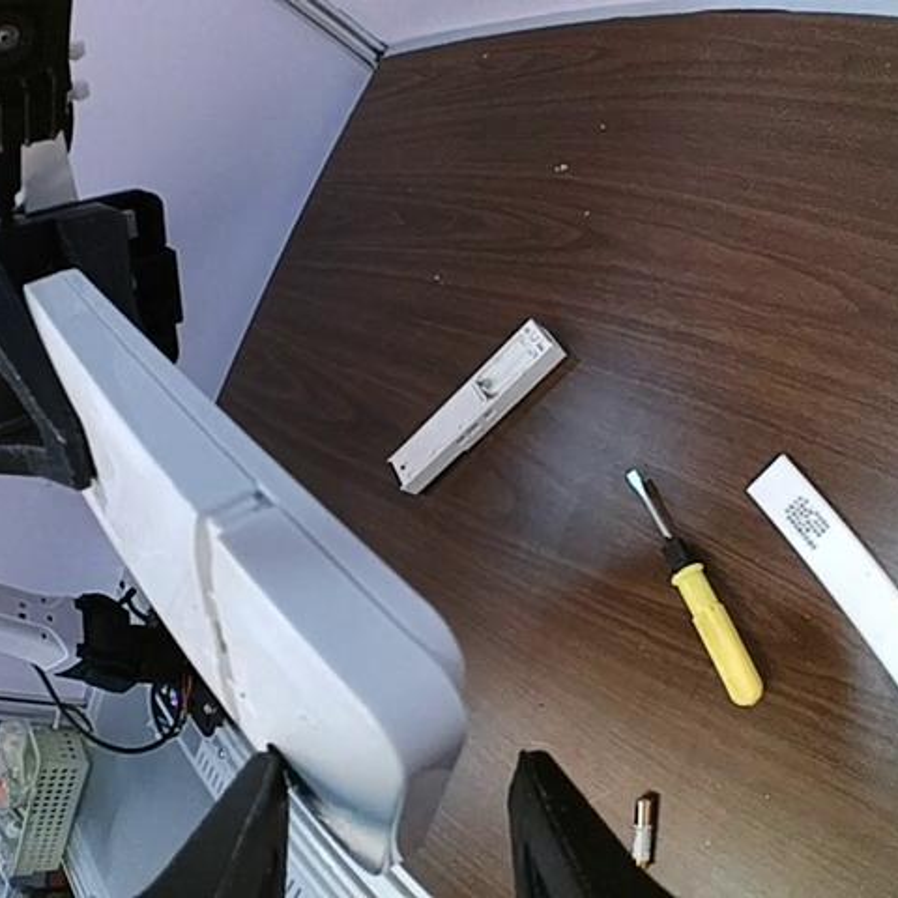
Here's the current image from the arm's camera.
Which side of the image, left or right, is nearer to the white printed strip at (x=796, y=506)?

Right

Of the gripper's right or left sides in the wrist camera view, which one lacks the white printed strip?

Left

